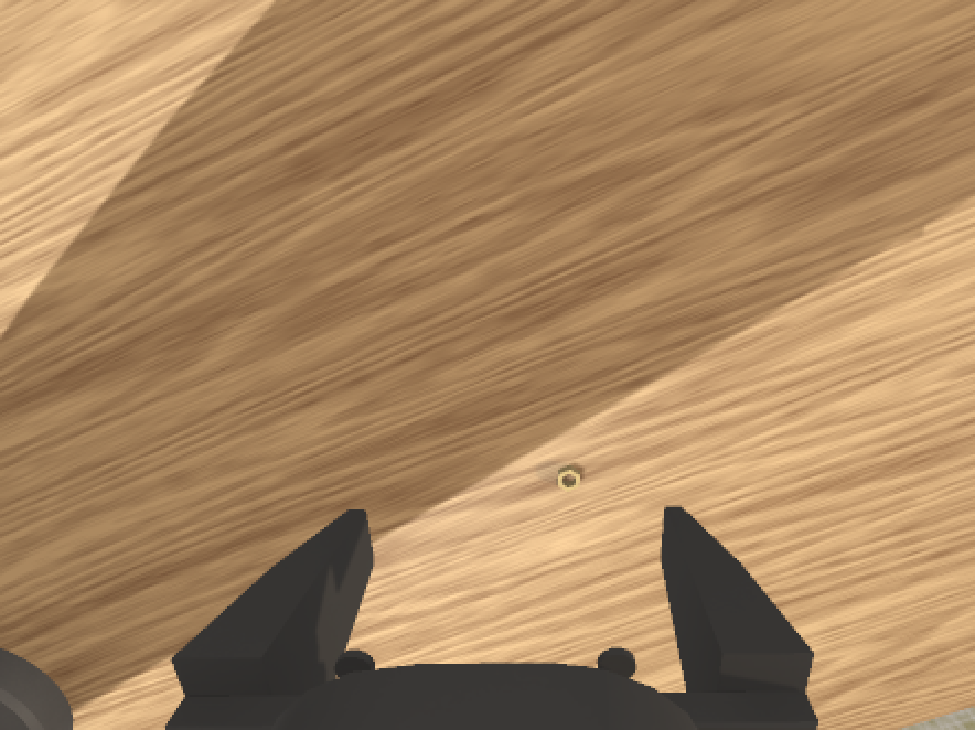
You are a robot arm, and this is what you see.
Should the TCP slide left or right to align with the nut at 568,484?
Right
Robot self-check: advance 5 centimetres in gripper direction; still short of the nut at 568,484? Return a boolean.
True
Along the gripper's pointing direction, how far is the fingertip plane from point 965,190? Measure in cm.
13.5 centimetres
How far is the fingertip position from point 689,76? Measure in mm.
174 millimetres
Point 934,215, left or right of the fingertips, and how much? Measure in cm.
Right by 15.4 centimetres
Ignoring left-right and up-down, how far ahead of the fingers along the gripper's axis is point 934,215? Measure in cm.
13.4 centimetres
